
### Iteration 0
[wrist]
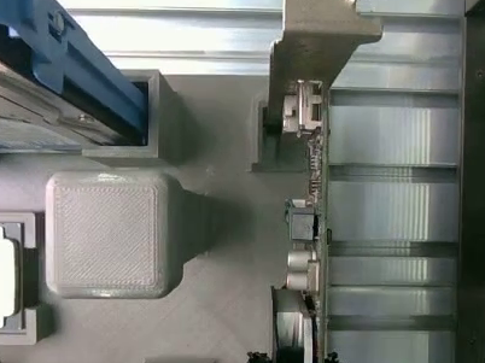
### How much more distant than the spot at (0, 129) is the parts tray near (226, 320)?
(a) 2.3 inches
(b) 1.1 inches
a


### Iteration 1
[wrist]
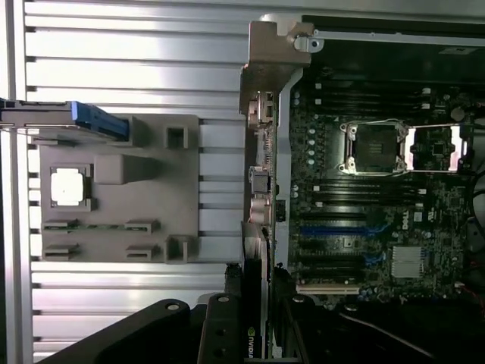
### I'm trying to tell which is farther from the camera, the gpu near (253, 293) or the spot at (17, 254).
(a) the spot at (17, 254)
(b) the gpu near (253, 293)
a

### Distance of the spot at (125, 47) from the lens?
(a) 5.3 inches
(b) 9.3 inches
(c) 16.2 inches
c

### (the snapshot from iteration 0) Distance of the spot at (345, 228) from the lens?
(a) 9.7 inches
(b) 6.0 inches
a

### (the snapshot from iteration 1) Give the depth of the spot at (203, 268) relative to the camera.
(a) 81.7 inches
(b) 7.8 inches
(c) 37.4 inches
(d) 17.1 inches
d

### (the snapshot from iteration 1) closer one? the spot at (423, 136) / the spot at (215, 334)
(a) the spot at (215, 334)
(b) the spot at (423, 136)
a

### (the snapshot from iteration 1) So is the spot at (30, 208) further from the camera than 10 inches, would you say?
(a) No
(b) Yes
b

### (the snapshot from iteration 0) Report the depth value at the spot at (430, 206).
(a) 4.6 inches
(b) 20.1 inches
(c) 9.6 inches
c

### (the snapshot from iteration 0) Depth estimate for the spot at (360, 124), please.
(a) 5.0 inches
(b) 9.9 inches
b

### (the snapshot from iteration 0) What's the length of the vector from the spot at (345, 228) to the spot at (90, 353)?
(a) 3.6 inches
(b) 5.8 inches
b

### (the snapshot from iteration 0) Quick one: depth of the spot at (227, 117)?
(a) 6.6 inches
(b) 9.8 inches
b

